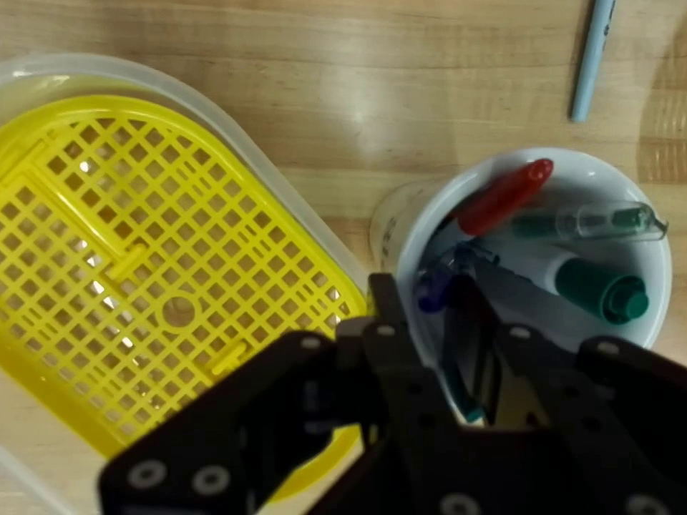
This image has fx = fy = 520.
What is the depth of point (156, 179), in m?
0.27
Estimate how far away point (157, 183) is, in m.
0.27
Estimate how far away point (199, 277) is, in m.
0.28
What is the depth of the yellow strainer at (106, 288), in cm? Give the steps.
Real span ≈ 16.5 cm
Edges: (12, 376), (242, 164)
Span in the image = √((242 - 12)² + (376 - 164)²) = 313 px
Depth = focal length · real span / span in the image = 520 · 16.5 / 313 = 27.4 cm
